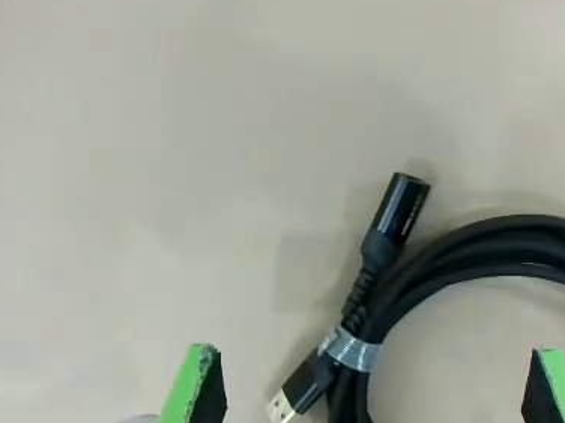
[INFO] estimated 3D distance, the spot at x=113, y=104 to the coil seen at x=504, y=362: 17.7 cm
[INFO] the spot at x=122, y=342 distance to camera: 20.8 cm
[INFO] the coil seen at x=504, y=362 distance to camera: 18.7 cm
[INFO] est. distance the spot at x=504, y=128 to the spot at x=119, y=45: 14.6 cm
[INFO] camera depth of the spot at x=504, y=128: 18.0 cm
[INFO] the spot at x=344, y=353 depth estimate: 17.9 cm
